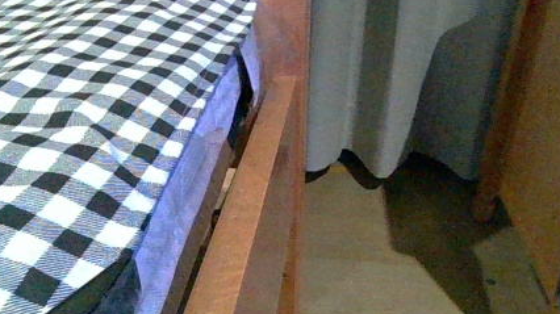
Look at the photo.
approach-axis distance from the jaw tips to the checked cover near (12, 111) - 13.5 cm
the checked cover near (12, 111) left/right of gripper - left
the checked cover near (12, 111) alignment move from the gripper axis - 13.5 cm left / 2.3 cm down
